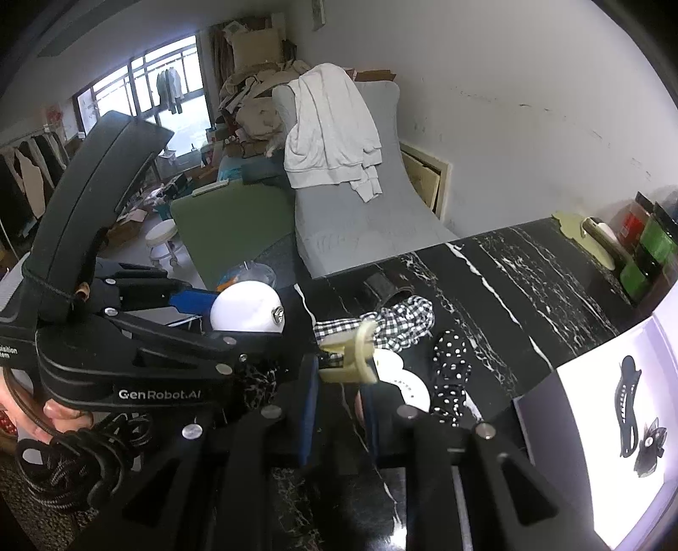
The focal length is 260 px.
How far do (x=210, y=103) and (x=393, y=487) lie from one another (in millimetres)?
3646

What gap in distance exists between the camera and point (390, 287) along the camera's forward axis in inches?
7.78

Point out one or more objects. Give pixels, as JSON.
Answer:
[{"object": "open white box", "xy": [593, 407]}]

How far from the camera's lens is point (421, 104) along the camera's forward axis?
0.727 m

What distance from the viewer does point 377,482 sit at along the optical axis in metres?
0.136

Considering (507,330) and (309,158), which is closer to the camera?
(507,330)

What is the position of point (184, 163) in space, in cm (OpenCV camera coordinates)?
(-233.6, -198.9, 313.1)

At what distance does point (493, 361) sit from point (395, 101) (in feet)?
2.947

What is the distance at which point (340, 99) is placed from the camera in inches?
25.94

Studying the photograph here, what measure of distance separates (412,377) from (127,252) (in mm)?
2596

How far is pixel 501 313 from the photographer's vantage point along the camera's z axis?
0.221 m

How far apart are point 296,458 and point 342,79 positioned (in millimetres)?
946

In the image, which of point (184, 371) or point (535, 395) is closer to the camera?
point (184, 371)

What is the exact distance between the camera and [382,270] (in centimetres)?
27.1

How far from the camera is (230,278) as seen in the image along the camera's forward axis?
100.3 centimetres

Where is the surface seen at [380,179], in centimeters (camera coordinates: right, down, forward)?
(14.8, -39.1, 82.1)

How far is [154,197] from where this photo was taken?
1.942 meters

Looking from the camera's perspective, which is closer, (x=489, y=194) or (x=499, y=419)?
(x=499, y=419)
